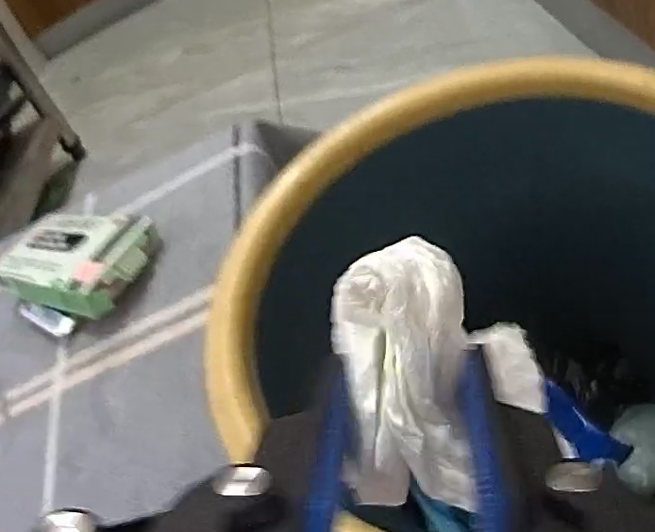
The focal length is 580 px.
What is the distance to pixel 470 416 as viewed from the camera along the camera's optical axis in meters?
0.103

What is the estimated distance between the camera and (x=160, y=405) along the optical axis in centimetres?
27.7

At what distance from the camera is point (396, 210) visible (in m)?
0.322

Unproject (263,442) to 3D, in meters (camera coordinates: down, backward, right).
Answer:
(0.031, -0.098, -0.012)

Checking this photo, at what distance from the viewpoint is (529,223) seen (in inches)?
13.19

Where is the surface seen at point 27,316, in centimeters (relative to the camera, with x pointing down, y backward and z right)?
(3.6, -35.8, -20.5)

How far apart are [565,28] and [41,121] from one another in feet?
2.946

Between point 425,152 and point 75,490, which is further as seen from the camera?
point 425,152

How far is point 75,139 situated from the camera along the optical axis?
3.336ft

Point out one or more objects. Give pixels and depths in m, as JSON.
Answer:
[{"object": "white crumpled wad", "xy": [409, 330], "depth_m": 0.118}, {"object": "dark-blue bin", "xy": [258, 283], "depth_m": 0.265}]

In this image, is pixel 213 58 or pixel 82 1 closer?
pixel 213 58

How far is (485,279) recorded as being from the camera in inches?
14.59

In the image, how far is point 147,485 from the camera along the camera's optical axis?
0.249 metres

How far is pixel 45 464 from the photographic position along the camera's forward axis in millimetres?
284

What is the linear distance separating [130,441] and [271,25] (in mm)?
999

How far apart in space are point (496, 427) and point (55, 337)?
0.329 meters

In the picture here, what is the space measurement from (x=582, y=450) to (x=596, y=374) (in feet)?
0.311

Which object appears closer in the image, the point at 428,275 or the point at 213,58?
the point at 428,275
